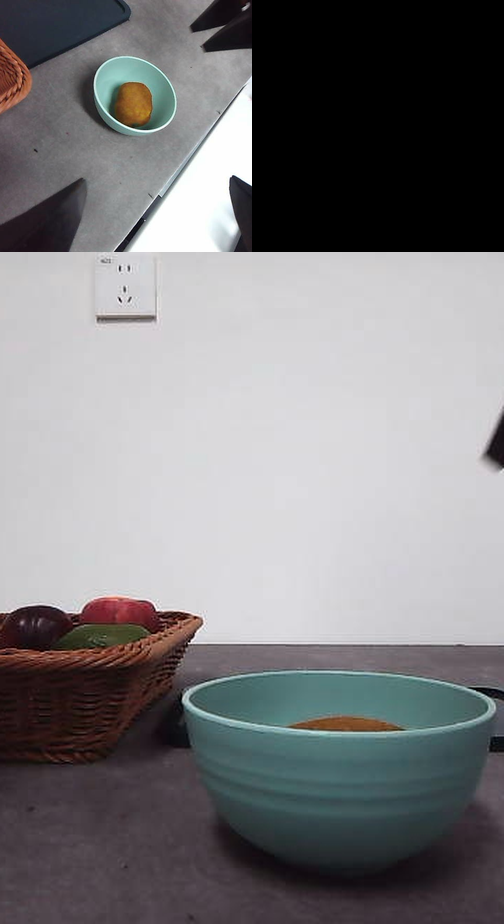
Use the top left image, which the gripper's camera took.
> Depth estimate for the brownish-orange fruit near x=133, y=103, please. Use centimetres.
33.2 centimeters.
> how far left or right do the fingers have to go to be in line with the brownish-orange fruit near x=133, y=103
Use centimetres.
Left: 3.7 centimeters.
